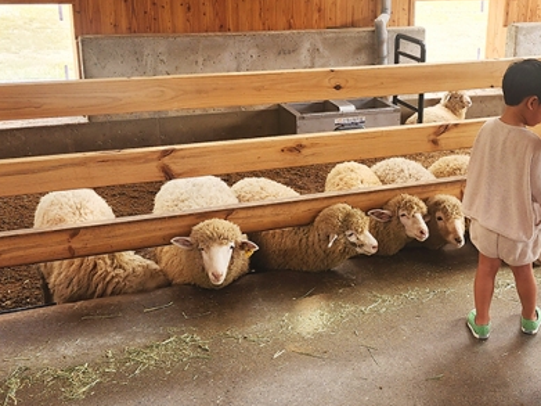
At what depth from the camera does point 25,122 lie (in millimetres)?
7299

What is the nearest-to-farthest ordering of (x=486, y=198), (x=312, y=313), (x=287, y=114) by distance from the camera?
(x=486, y=198) → (x=312, y=313) → (x=287, y=114)

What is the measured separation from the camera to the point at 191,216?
3665mm

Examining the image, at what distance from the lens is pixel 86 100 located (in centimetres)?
340

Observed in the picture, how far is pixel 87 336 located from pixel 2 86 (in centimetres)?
130

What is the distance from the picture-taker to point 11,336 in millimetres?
3323

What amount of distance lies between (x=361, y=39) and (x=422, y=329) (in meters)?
5.63

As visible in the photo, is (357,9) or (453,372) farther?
(357,9)

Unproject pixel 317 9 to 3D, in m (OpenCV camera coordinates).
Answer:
(0.59, -2.44, 8.01)

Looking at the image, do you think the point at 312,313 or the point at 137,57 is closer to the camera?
the point at 312,313

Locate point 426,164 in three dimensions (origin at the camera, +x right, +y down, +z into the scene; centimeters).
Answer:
(145, -36, 588)

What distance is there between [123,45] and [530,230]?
18.9 ft

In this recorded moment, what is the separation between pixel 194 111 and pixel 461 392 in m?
5.67

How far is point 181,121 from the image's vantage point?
25.7 ft

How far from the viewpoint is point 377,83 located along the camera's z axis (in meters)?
3.79

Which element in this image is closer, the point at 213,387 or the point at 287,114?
the point at 213,387

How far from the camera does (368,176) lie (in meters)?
4.52

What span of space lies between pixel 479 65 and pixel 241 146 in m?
1.62

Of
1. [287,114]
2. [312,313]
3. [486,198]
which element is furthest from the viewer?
[287,114]

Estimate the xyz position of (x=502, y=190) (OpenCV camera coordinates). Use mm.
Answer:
(1009, -54, 2738)

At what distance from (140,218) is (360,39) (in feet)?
17.7

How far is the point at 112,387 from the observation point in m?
2.90

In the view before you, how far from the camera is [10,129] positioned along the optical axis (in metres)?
7.05
